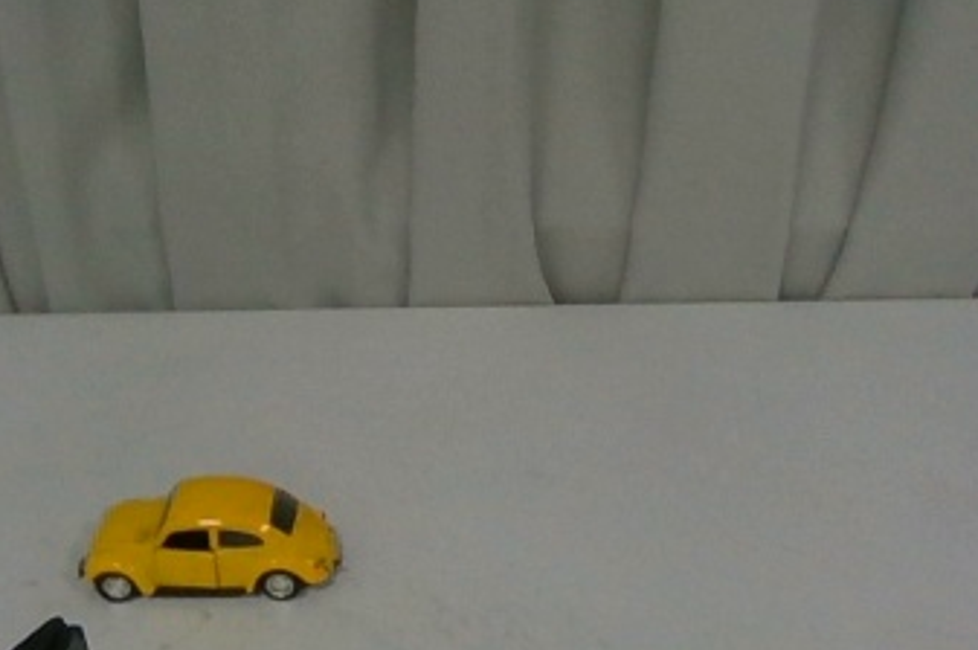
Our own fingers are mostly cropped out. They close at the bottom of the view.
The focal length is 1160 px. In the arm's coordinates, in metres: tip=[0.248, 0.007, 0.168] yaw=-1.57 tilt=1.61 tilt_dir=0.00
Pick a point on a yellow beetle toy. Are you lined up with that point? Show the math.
Yellow beetle toy: at (213, 544)
Going straight down, the gripper lands: below the image
Gap right in the image: about -0.091 m
Gap up in the image: about 0.290 m
Image right, in the arm's axes = (cos(yaw), sin(yaw)) = (cos(-1.57), sin(-1.57)) = (0.001, -1.000)
Image up, in the arm's axes = (-sin(yaw), cos(yaw)) = (1.000, 0.001)
Move = gap right * image right + gap up * image up = -0.091 * (0.001, -1.000) + 0.290 * (1.000, 0.001) = (0.290, 0.091) m
New position = tip + move = (0.248, 0.007) + (0.290, 0.091) = (0.538, 0.098) m
Length of the move = sqrt(0.290^2 + 0.091^2) = 0.304 m
Lined up (within 0.02 m)? 0.304 >= 0.02, so no
